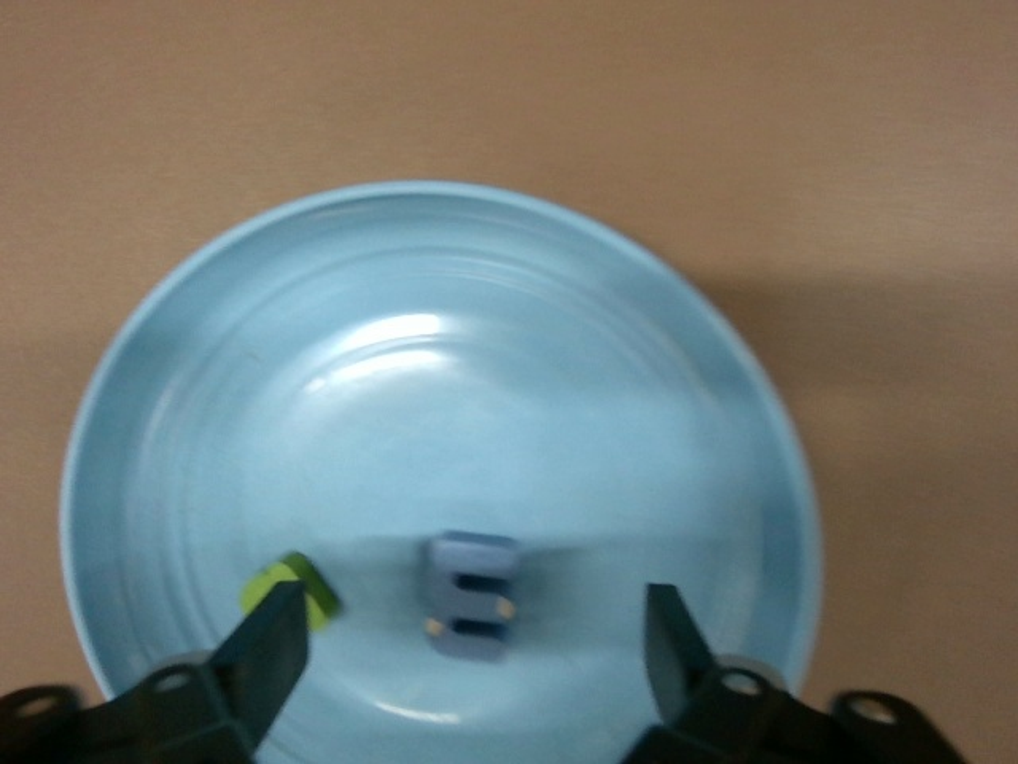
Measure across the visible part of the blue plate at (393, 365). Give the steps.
True size ≈ 18.9 cm
Edges: (66, 472), (805, 472)
Size in pixels = 805 − 66 = 739 px
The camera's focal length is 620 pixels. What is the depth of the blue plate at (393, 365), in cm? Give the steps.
Depth = focal length × true size ÷ size in pixels = 620 × 18.9 ÷ 739 = 15.9 cm
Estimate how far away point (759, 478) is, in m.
0.156
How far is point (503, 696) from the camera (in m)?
0.187
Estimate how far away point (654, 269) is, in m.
0.143
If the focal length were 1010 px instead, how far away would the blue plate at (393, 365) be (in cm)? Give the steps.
Depth = focal length × true size ÷ size in pixels = 1010 × 18.9 ÷ 739 = 25.8 cm
